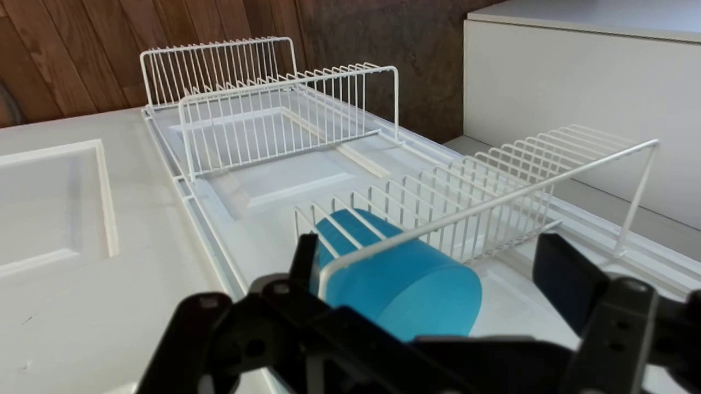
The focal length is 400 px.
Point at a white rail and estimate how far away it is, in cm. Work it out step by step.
Location: (188, 70)
Edges: (144, 81), (294, 51)
Size in the image = sqrt((294 - 144)^2 + (81 - 51)^2) = 153 px
Physical size ≈ 32.5 cm
Distance = focal length * physical size / size in the image = 400 * 32.5 / 153 = 85.0 cm
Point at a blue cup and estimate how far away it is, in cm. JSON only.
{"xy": [407, 288], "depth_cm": 17.2}
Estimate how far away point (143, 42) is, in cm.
79.4
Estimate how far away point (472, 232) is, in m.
0.403
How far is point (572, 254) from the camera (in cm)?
13.6
